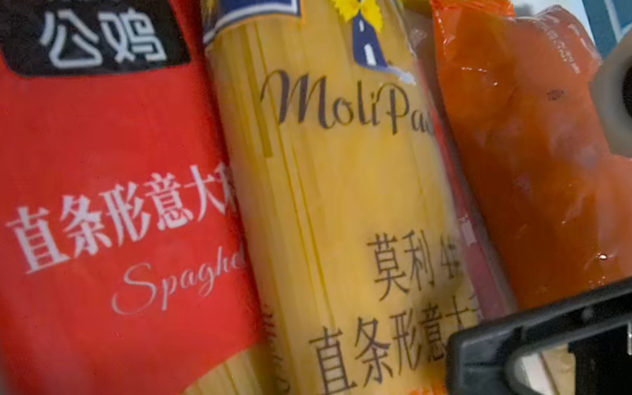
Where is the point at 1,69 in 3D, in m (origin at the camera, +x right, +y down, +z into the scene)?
(-0.064, -0.023, 0.108)

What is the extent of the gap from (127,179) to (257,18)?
50 mm

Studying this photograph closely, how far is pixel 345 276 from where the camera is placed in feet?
0.366

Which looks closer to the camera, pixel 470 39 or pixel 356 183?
pixel 356 183

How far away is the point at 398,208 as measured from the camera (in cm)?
12.3

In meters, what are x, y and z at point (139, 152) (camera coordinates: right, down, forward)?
(-0.041, -0.008, 0.117)

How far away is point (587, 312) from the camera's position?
102 millimetres

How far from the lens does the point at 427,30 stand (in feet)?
0.867

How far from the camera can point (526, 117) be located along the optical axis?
0.236 meters

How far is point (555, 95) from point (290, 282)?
0.633ft

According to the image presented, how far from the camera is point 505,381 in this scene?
3.89 inches

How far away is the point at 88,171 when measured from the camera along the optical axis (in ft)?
0.357

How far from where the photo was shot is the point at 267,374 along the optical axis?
0.368 ft

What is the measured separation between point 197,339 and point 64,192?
0.040 m

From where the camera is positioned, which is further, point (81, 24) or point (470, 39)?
point (470, 39)

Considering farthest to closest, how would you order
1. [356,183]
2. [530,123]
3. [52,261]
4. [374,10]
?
1. [530,123]
2. [374,10]
3. [356,183]
4. [52,261]

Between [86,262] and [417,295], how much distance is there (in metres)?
0.076

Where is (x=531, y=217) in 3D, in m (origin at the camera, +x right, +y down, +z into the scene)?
(0.106, 0.011, 0.234)

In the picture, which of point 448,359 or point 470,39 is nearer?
point 448,359

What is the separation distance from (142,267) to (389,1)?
9.9cm

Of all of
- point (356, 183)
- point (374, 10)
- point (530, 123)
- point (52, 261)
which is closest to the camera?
point (52, 261)

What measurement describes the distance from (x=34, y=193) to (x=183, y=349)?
0.138ft

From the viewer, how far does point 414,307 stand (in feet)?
0.374
